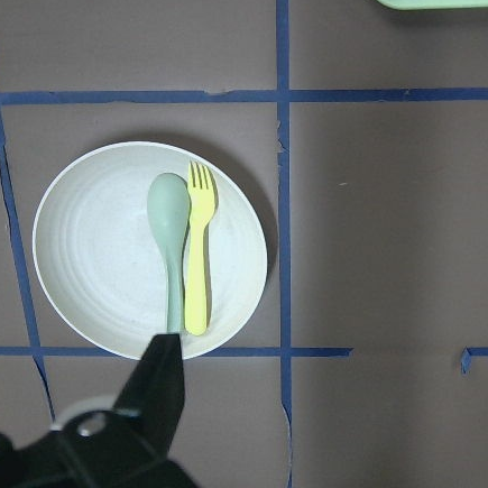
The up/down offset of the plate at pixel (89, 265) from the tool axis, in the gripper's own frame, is 3 in down.
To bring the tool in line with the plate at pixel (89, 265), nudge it left.
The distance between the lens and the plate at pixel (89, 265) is 18 in.
